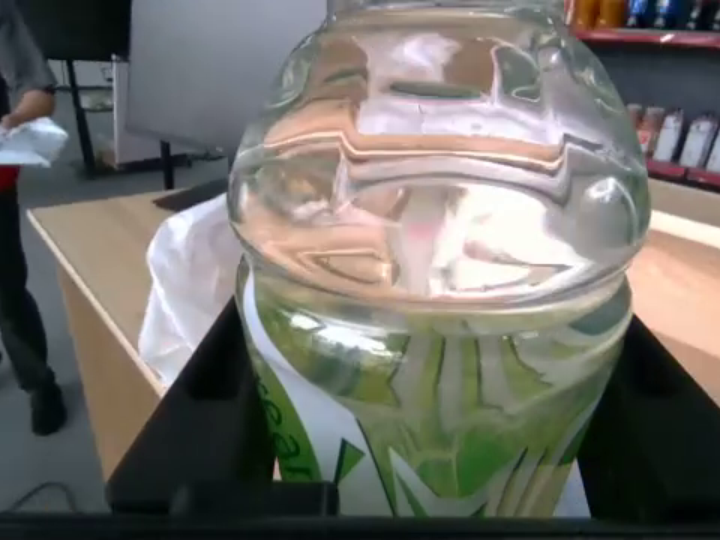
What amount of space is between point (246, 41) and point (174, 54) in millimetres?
182

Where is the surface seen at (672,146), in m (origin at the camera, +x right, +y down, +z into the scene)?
(1.169, -0.462, 1.765)

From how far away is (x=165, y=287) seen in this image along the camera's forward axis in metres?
0.534

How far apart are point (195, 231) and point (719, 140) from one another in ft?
6.213

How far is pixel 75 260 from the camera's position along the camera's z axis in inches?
28.79

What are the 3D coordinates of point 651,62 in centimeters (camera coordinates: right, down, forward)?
(118.0, -84.0, 191.2)

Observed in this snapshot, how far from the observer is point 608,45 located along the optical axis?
2002mm

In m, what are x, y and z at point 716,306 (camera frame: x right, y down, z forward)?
(0.416, 0.043, 0.549)

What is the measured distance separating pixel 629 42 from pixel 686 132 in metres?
0.460

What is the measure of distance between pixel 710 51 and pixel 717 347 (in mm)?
1761

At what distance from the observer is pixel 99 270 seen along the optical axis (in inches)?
27.79

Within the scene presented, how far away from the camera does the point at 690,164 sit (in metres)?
1.755

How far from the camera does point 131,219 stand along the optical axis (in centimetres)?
91.0

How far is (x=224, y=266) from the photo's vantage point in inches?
23.77

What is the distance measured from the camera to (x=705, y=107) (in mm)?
1836

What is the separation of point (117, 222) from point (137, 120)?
262 millimetres

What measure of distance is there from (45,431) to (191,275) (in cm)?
142.7

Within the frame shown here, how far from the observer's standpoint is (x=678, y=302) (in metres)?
0.579
